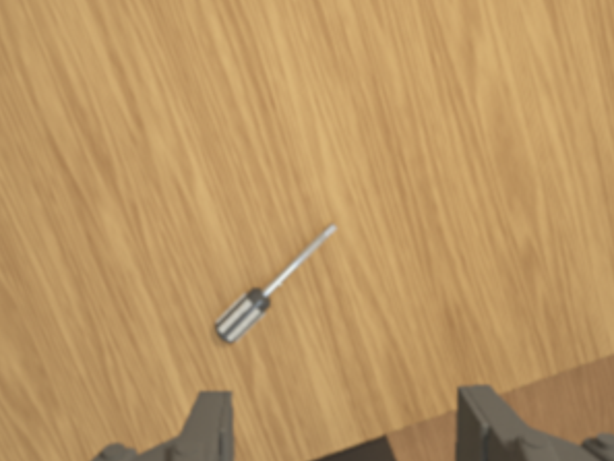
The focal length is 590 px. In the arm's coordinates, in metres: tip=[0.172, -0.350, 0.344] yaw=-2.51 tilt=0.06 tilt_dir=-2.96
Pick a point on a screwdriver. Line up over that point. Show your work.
Screwdriver: at (261, 298)
Spot straight below the gripper: (279, 202)
Gap right in the picture: about -0.016 m
Gap up in the picture: about -0.070 m
Picture right, in the arm's axes = (cos(yaw), sin(yaw)) = (cos(-2.51), sin(-2.51)) = (-0.807, -0.590)
Picture up, in the arm's axes = (-sin(yaw), cos(yaw)) = (0.590, -0.807)
Move = gap right * picture right + gap up * picture up = -0.016 * (-0.807, -0.590) + (-0.070) * (0.590, -0.807) = (-0.028, 0.066) m
New position = tip + move = (0.172, -0.350) + (-0.028, 0.066) = (0.144, -0.284) m
Length of the move = sqrt((-0.028)^2 + 0.066^2) = 0.072 m
Lined up before the move (within 0.02 m)? 0.072 >= 0.02, so no
